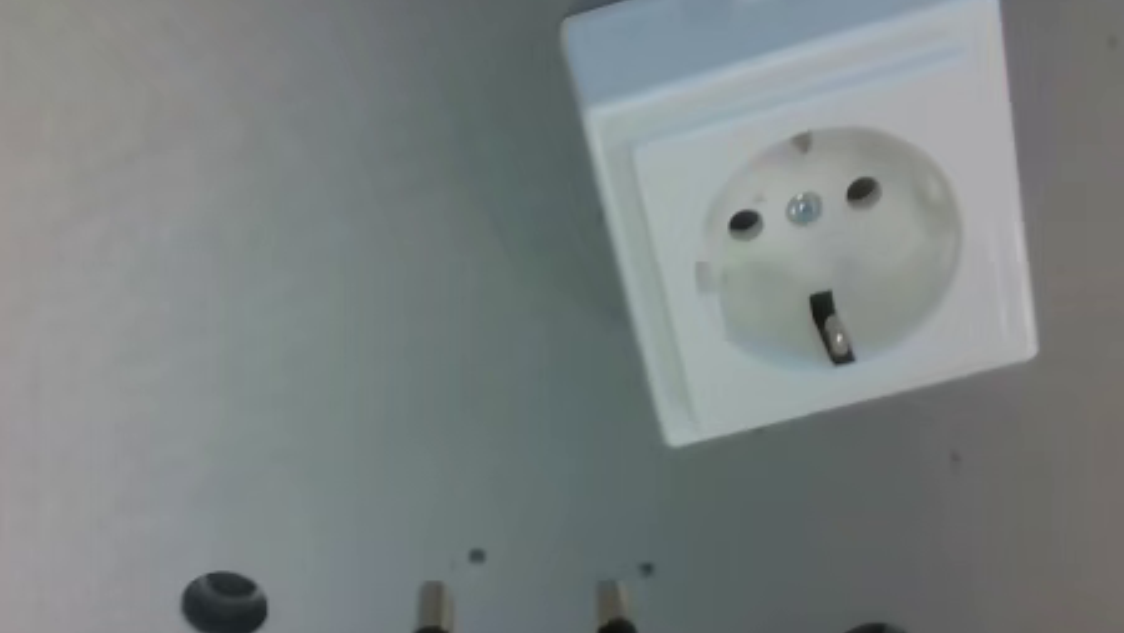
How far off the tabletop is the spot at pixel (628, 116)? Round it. approximately 0.05 metres
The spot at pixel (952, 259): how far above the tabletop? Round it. approximately 0.05 metres
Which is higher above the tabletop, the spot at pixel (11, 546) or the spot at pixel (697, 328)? the spot at pixel (697, 328)
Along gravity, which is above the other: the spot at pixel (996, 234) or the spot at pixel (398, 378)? the spot at pixel (996, 234)
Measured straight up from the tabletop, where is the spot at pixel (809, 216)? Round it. approximately 0.03 metres
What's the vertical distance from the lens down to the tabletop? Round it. approximately 0.26 metres
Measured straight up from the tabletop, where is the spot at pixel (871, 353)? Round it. approximately 0.05 metres
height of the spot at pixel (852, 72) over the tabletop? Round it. approximately 0.05 metres
